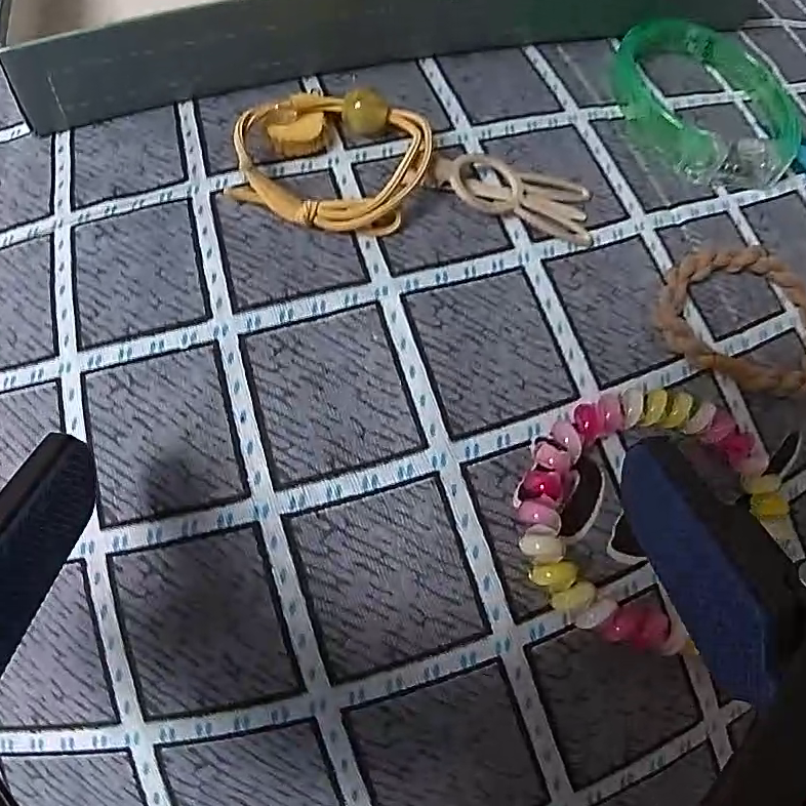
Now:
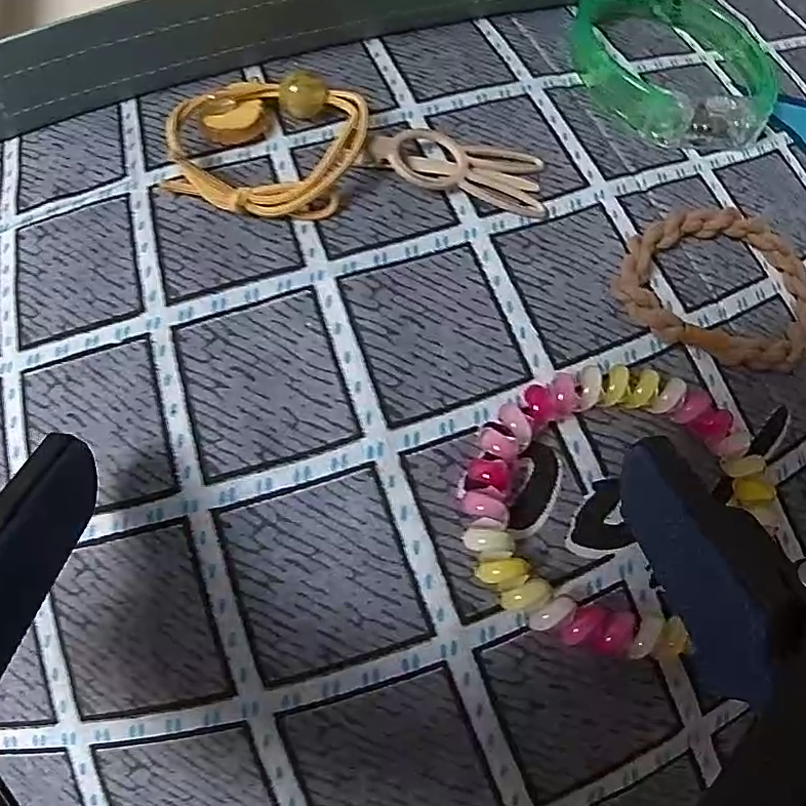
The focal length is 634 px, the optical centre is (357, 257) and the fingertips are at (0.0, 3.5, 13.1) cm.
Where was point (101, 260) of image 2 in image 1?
[164, 264]
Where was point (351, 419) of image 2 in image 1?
[416, 431]
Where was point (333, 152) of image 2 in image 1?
[400, 172]
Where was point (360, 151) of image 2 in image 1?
[425, 172]
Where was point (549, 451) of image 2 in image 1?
[594, 465]
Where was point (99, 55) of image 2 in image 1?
[163, 56]
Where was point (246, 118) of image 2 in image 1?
[310, 131]
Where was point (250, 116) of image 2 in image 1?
[314, 129]
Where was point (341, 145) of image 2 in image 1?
[408, 165]
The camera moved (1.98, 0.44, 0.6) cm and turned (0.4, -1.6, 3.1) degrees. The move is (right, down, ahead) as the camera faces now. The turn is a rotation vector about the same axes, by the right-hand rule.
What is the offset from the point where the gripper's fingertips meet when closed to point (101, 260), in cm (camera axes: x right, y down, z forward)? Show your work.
Same point in image 1: (164, 264)
Lens distortion: too large to triangulate
Depth by eye: about 14.9 cm
Right of the camera: about -6.4 cm
Down from the camera: about 0.1 cm
From the fingertips = (right, down, depth) - fingertips = (-6.4, 0.1, 14.9) - (0.0, 3.5, 13.1) = (-6.4, -3.4, 1.8) cm
Between the fingers? no
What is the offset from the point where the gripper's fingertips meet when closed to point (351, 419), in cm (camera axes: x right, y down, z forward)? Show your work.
Same point in image 1: (416, 431)
Lens distortion: small
With the camera's turn undone = (416, 431) rotated by (-0.4, 1.6, -3.1) degrees = (444, 432)
Shift in x = 444 - 351 = 93 px
Pixels from centre = 444 - 357 = 87 px
Depth = (focal length * move right - pixels from centre * move ahead) / shift = (634 * 1.98 - 87 * 0.6) / 93 = (1255.32 - 52.2) / 93 = 1203.12 / 93 = 12.9 cm
Right of the camera = (x - centre x) * depth / focal length = (351 - 357) * 12.9 / 634 = -0.1 cm
Down from the camera = (y - centre y) * depth / focal length = (419 - 257) * 12.9 / 634 = 3.3 cm
From the fingertips = (right, down, depth) - fingertips = (-0.1, 3.3, 12.9) - (0.0, 3.5, 13.1) = (-0.1, -0.2, -0.2) cm
Between the fingers? yes
